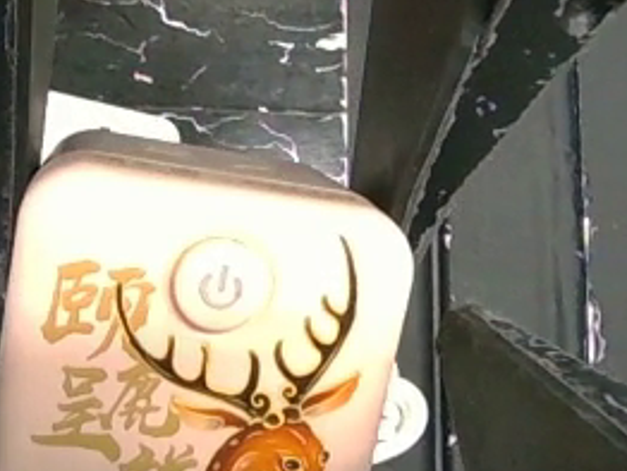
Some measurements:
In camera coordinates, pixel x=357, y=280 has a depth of 5.3 inches.
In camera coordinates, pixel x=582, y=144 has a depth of 16.8 inches.
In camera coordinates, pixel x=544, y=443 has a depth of 4.4 inches.
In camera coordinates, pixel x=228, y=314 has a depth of 5.1 inches.
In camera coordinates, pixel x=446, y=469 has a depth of 16.2 inches.
